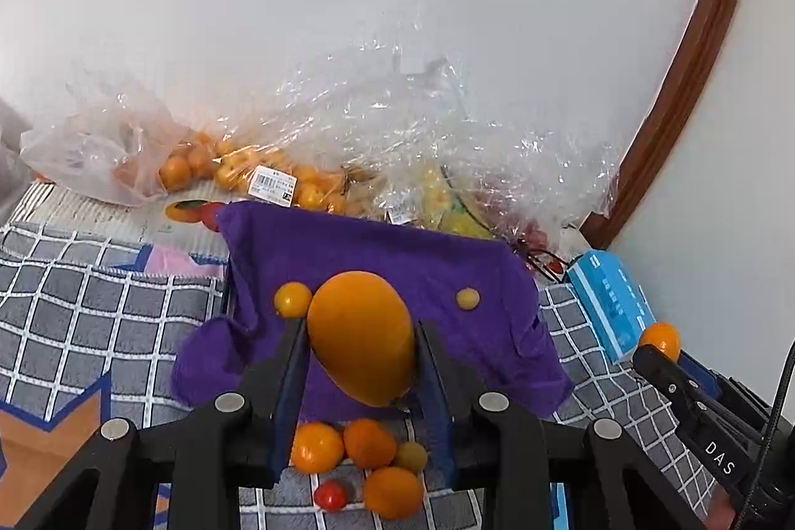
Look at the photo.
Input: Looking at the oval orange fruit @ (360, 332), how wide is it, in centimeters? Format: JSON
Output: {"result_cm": 3.0}
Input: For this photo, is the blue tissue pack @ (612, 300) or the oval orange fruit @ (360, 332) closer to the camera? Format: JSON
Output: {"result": "oval orange fruit"}
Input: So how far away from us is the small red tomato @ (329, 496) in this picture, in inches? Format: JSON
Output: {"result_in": 8.6}
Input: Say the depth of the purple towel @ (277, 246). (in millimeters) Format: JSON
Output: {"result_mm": 398}
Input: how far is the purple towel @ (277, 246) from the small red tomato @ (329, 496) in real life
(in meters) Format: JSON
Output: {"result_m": 0.252}
